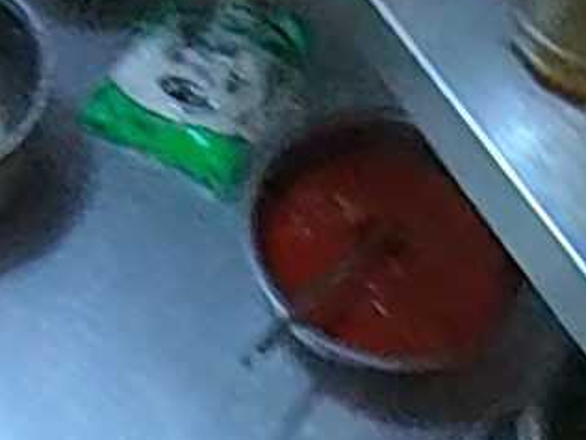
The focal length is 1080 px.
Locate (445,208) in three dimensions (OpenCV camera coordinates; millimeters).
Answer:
(102, -8, 757)

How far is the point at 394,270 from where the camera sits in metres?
0.760

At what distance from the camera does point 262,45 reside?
87.4cm

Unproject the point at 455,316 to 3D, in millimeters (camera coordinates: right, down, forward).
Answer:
(107, 65, 750)

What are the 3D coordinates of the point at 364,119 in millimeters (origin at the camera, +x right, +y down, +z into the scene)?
(51, -74, 809)

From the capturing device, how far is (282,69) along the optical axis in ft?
2.837

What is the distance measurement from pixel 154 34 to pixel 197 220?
0.189 m

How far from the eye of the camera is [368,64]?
2.682 feet

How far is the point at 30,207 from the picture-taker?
77.9 centimetres

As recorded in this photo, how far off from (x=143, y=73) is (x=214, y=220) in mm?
160

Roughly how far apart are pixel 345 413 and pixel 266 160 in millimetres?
205

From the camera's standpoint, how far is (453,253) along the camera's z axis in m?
0.751

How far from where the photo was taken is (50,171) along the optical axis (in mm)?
782

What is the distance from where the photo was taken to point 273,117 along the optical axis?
33.37 inches

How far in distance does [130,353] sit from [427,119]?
26.5 centimetres

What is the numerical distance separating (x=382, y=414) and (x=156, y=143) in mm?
279

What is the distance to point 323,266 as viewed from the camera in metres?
0.773
